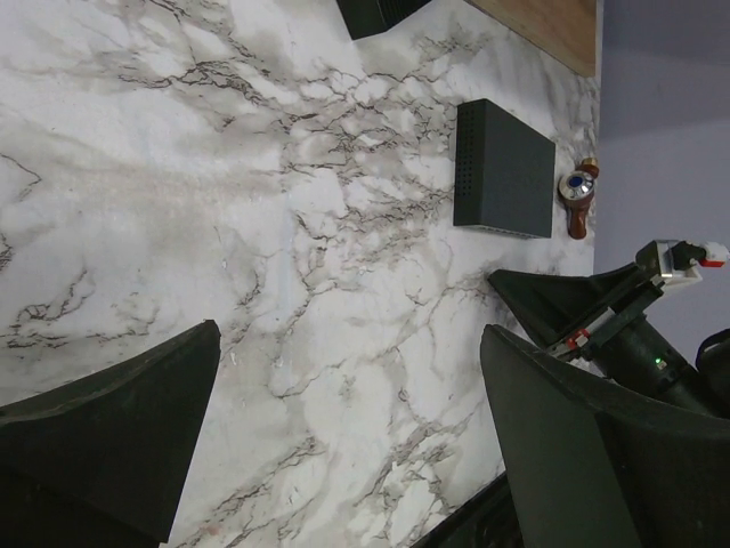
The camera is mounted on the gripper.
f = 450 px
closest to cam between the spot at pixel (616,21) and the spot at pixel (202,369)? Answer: spot at pixel (202,369)
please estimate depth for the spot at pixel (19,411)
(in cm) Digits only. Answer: 7.8
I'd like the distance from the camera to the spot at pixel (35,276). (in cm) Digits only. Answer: 15.7
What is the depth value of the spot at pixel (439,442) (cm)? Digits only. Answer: 36.8
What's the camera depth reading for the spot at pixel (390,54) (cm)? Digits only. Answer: 29.7
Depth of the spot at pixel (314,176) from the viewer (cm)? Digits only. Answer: 25.2
